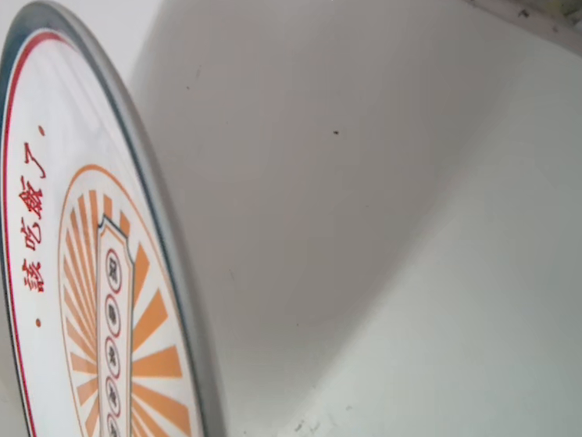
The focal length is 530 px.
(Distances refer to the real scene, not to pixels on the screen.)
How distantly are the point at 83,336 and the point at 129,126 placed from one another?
10.1cm

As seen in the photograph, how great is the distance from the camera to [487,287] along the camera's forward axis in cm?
17.2

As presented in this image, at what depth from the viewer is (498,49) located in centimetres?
17.8

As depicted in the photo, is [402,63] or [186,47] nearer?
[402,63]

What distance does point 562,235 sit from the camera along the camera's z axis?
161mm

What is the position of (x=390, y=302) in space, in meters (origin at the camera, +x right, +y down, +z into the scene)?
(0.034, 0.028, 0.190)

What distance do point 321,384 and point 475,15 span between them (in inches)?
5.24

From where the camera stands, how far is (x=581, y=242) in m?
0.16

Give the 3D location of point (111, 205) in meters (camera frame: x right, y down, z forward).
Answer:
(-0.046, -0.003, 0.129)

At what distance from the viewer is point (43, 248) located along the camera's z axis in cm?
18.1

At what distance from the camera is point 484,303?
0.17m

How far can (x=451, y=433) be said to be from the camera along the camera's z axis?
174mm

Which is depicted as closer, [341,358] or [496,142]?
[496,142]

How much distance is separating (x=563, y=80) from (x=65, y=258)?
6.40 inches

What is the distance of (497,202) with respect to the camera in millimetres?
173

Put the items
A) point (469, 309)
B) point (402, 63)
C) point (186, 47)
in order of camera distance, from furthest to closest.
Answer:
point (186, 47)
point (402, 63)
point (469, 309)

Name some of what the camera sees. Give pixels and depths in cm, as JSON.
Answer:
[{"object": "white sunburst plate", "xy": [111, 284], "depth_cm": 13.8}]
